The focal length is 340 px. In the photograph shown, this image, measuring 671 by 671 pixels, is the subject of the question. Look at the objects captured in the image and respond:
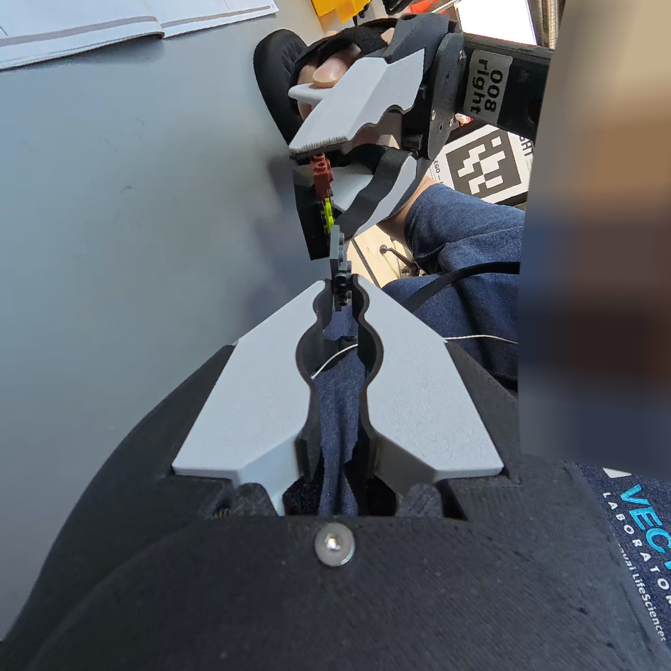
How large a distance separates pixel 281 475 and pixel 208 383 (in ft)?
0.096

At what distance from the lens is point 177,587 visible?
0.049 meters

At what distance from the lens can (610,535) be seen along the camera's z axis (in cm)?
5.6

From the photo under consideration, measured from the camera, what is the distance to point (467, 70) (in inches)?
8.31

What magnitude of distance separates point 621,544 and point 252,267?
30.3 centimetres

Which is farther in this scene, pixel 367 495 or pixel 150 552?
pixel 367 495

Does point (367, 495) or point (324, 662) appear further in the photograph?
point (367, 495)

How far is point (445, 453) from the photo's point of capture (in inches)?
2.68

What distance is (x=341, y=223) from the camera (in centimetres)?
18.9

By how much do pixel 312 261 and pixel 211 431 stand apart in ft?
0.889

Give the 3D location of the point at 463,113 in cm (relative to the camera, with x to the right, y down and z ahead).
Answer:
(9.4, -16.4, 23.1)

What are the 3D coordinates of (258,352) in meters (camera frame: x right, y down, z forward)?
(-0.021, 0.004, 0.094)

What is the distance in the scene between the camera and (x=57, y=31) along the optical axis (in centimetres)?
14.5

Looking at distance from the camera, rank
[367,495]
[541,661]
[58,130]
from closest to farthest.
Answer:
[541,661] → [58,130] → [367,495]

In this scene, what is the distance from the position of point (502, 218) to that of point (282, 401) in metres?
0.388

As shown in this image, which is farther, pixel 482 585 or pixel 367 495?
pixel 367 495

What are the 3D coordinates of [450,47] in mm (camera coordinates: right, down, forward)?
(67, -167, 180)

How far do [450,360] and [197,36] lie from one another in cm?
28.9

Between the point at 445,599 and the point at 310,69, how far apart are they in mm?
263

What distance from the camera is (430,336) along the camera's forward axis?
98mm

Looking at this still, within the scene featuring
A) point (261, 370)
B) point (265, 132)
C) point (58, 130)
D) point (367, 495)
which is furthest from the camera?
point (265, 132)

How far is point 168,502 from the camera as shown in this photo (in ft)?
0.206

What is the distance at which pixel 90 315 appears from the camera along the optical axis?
0.152 meters
